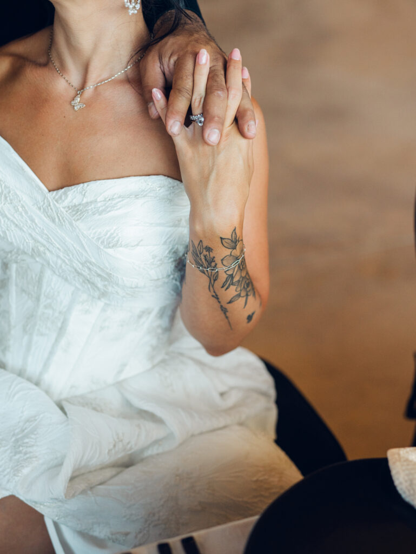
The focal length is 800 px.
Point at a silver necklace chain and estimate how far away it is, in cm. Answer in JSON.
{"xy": [79, 92], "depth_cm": 91.2}
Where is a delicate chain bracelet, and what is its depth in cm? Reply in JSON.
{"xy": [217, 269], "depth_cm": 84.3}
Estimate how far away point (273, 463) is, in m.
0.919
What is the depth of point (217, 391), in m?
1.003
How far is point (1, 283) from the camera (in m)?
0.951
